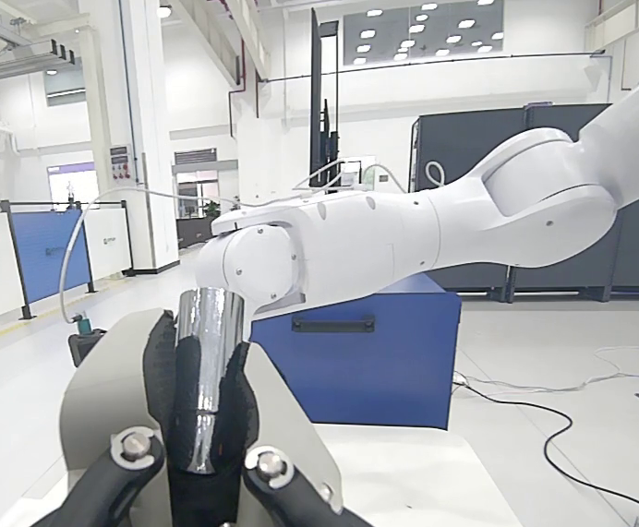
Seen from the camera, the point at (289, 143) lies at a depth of 8.7 m.
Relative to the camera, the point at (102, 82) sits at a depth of 5.5 m.
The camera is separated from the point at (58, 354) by 2.9 m.
